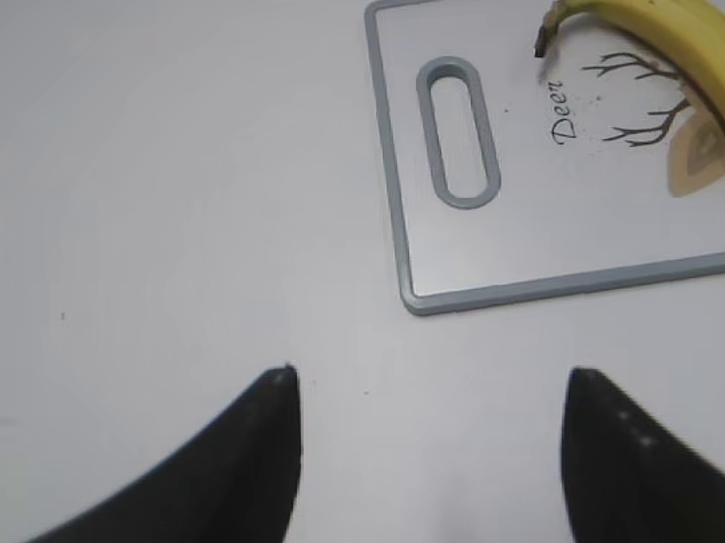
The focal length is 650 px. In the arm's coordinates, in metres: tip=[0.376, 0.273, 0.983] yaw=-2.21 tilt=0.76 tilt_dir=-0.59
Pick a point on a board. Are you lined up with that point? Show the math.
Board: at (521, 242)
Spot straight below the gripper: (441, 484)
Error right in the picture ≈ 0.045 m
Error up in the picture ≈ 0.126 m
Picture right, in the arm's axes = (cos(yaw), sin(yaw)) = (cos(-2.21), sin(-2.21)) = (-0.597, -0.803)
Picture up, in the arm's axes = (-sin(yaw), cos(yaw)) = (0.803, -0.597)
Move = error right × picture right + error up × picture up = 0.045 × (-0.597, -0.803) + 0.126 × (0.803, -0.597) = (0.074, -0.111) m
Target = tip + move = (0.376, 0.273) + (0.074, -0.111) = (0.450, 0.162) m
Distance to move = √(0.074² + (-0.111)²) = 0.133 m
Lined up (within 0.02 m)? 0.133 ≥ 0.02, so no
